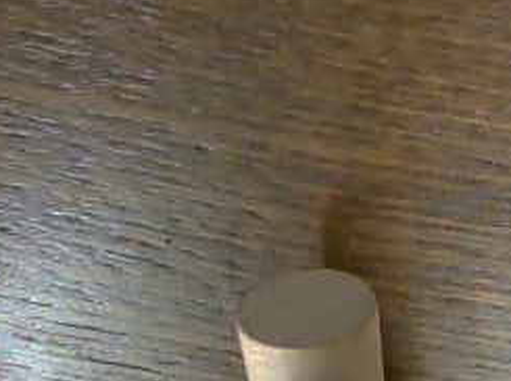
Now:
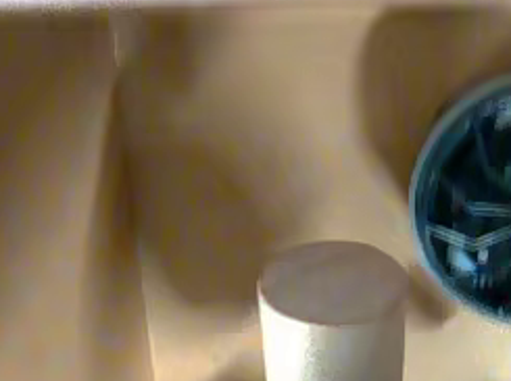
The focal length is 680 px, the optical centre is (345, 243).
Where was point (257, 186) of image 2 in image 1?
out of view
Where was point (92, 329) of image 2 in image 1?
out of view
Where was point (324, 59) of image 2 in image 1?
out of view
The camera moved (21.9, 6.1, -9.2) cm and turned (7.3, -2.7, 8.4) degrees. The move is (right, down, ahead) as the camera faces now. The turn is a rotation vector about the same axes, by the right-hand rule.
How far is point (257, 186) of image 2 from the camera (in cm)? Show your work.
Match in image 1: out of view, so can't triangulate
Depth by eye ≈ 16.3 cm
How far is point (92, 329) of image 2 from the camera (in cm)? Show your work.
Match in image 1: out of view, so can't triangulate
Depth by eye ≈ 14.6 cm
